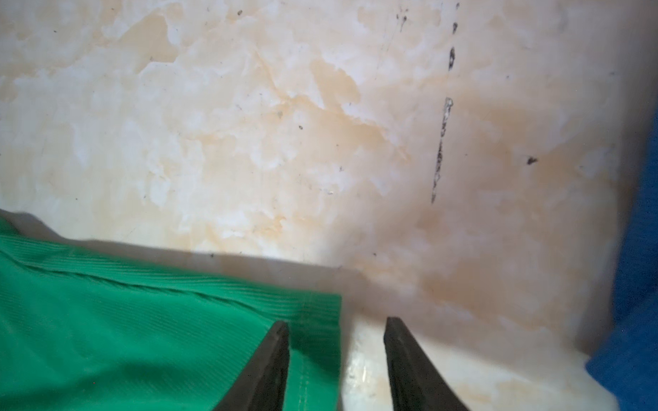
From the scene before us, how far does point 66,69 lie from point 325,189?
0.604ft

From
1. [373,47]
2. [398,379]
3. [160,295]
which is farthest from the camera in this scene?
[160,295]

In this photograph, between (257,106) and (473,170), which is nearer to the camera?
(473,170)

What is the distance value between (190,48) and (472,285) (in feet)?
0.590

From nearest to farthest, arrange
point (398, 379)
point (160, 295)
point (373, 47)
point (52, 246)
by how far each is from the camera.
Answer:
1. point (398, 379)
2. point (373, 47)
3. point (160, 295)
4. point (52, 246)

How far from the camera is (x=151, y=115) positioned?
14.0cm

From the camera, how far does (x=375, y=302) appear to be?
0.112 m

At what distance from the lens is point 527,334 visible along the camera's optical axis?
0.097 metres

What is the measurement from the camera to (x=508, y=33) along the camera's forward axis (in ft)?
0.309

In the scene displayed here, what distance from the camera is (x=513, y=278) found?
0.098 metres

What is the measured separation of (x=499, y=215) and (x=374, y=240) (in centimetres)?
5.3

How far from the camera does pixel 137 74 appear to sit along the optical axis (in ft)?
0.464

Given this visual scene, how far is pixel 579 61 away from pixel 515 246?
2.79 inches

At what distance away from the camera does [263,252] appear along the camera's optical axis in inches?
4.96

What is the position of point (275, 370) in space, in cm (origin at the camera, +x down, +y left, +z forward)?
(4.9, 1.7, 7.7)

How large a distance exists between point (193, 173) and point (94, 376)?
128 millimetres

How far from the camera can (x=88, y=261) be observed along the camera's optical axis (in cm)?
14.5

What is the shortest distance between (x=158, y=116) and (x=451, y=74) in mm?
155

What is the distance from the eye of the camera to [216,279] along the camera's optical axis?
5.00 inches

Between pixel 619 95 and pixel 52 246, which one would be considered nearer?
pixel 619 95

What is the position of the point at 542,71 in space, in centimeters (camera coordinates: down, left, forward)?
(-5.0, -8.5, 9.2)

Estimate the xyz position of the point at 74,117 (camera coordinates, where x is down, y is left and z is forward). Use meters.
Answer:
(-0.052, 0.161, 0.155)

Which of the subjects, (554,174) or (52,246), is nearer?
(554,174)
